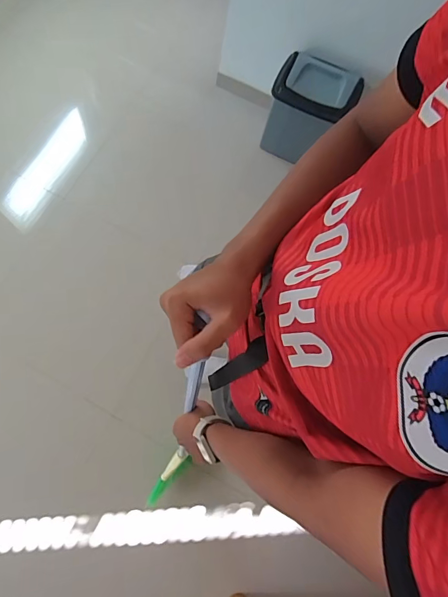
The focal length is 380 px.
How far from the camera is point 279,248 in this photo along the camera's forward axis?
392 mm

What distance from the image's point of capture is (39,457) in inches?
47.87

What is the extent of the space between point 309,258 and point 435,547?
21.2cm

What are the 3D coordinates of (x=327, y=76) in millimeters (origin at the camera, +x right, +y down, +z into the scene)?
(326, -710, 1205)

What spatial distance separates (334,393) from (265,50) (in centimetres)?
161.4

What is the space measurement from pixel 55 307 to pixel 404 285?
1362 millimetres

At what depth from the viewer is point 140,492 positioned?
1.25m

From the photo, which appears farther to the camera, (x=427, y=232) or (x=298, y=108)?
(x=298, y=108)

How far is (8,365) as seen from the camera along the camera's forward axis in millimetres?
1256

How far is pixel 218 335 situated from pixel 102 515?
3.762ft

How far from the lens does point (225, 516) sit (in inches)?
50.07

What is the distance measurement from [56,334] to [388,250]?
1.31 metres

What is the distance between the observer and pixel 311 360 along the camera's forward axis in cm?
32.0

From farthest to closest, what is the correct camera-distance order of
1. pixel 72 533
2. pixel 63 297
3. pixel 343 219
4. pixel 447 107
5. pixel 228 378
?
pixel 63 297
pixel 72 533
pixel 228 378
pixel 343 219
pixel 447 107

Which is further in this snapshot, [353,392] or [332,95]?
[332,95]

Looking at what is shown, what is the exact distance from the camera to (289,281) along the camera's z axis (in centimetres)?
34.3

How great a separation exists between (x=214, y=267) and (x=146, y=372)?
43.83 inches

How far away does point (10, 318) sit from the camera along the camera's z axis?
4.242 ft

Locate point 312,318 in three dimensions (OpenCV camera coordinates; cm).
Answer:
(6.4, 1.4, 29.8)

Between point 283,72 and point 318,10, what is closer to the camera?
point 283,72

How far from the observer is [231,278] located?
36.9 cm

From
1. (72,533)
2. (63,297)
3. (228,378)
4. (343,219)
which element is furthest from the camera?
(63,297)

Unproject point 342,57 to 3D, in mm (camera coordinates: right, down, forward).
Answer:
(501, -1031, 1615)
